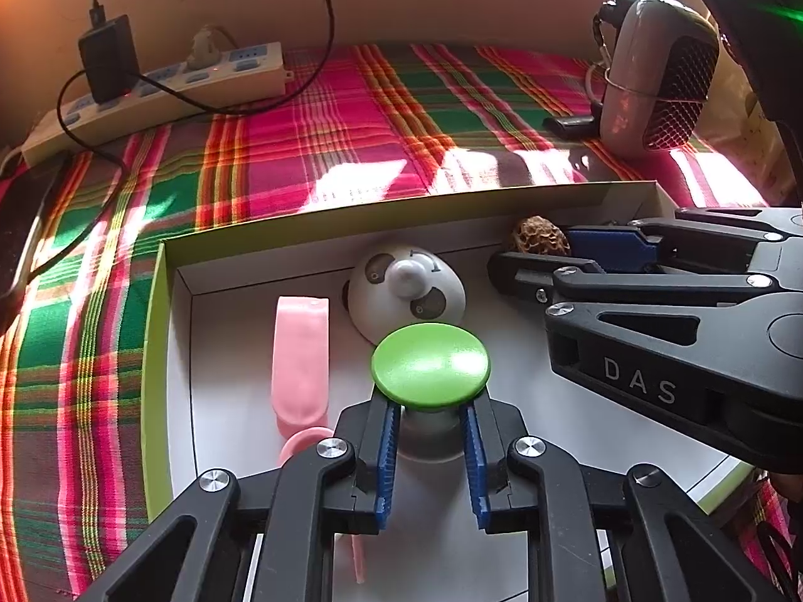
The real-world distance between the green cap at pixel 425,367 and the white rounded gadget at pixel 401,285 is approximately 3.8 centimetres.
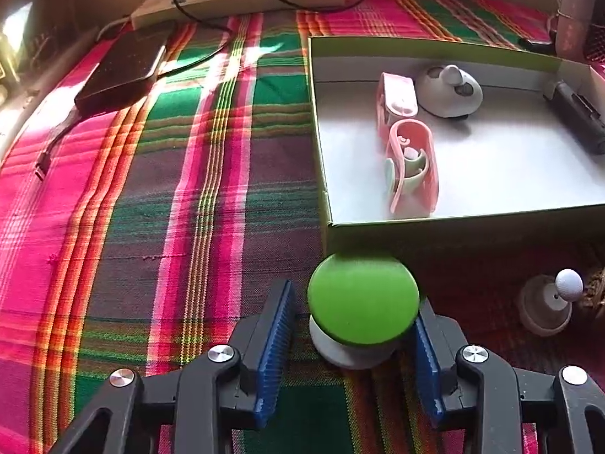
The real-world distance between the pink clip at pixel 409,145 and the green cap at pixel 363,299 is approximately 9.1 centimetres.
